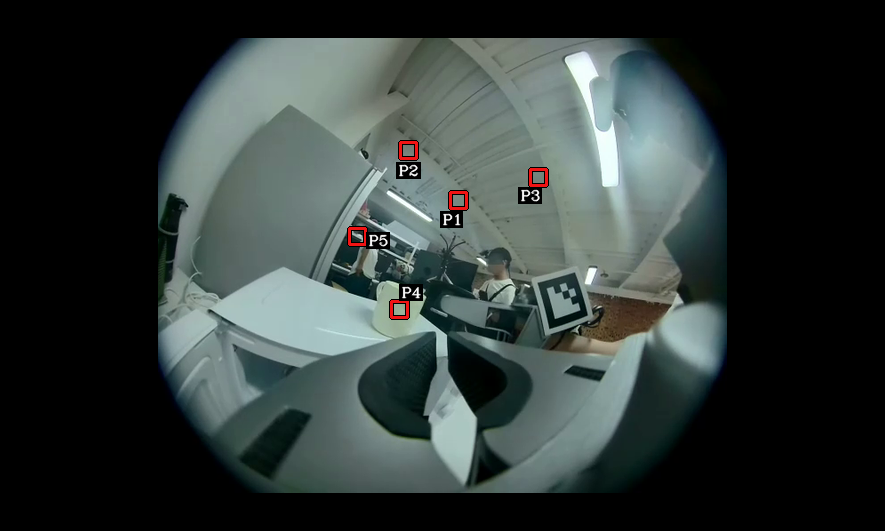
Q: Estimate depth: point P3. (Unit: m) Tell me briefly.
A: Maybe 1.4 metres.
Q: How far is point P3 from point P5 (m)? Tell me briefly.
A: 3.3 metres
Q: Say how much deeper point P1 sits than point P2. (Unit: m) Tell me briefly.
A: Roughly 0.7 metres.
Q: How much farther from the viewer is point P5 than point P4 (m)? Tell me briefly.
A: It's 2.2 metres farther away.
